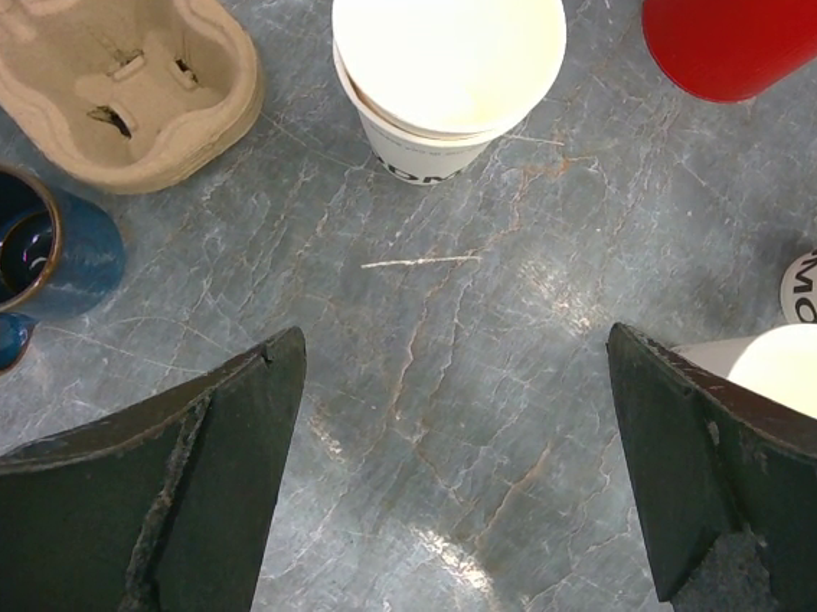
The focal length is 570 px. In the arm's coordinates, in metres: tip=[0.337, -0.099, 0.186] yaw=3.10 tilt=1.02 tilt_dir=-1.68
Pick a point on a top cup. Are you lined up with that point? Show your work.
Top cup: at (448, 18)
Going straight down, the gripper lands at: (426, 344)
Error right in the picture ≈ 0.002 m
Error up in the picture ≈ 0.126 m
Picture right, in the arm's axes = (cos(yaw), sin(yaw)) = (cos(3.10), sin(3.10)) = (-0.999, 0.042)
Picture up, in the arm's axes = (-sin(yaw), cos(yaw)) = (-0.042, -0.999)
Move = error right × picture right + error up × picture up = 0.002 × (-0.999, 0.042) + 0.126 × (-0.042, -0.999) = (-0.007, -0.126) m
New position = tip + move = (0.337, -0.099) + (-0.007, -0.126) = (0.330, -0.225) m
Length of the move = √((-0.007)² + (-0.126)²) = 0.126 m
Lined up (within 0.02 m)? 0.126 ≥ 0.02, so no
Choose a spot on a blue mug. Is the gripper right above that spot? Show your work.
Blue mug: at (58, 248)
Going straight down, the gripper lands at: (426, 344)
Error right in the picture ≈ -0.154 m
Error up in the picture ≈ 0.038 m
Picture right, in the arm's axes = (cos(yaw), sin(yaw)) = (cos(3.10), sin(3.10)) = (-0.999, 0.042)
Picture up, in the arm's axes = (-sin(yaw), cos(yaw)) = (-0.042, -0.999)
Move = error right × picture right + error up × picture up = -0.154 × (-0.999, 0.042) + 0.038 × (-0.042, -0.999) = (0.152, -0.044) m
New position = tip + move = (0.337, -0.099) + (0.152, -0.044) = (0.489, -0.143) m
Length of the move = √(0.152² + (-0.044)²) = 0.158 m
Lined up (within 0.02 m)? 0.158 ≥ 0.02, so no
